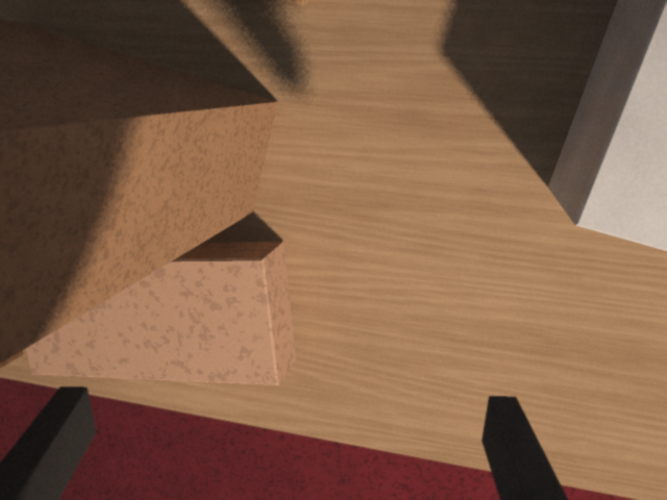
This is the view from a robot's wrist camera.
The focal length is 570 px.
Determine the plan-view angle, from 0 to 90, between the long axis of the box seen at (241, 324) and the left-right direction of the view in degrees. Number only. 5
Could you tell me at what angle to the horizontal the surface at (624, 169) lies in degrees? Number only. 0
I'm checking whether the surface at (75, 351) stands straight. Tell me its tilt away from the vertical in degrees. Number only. 90
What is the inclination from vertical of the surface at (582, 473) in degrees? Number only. 90
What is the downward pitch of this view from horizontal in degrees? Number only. 69
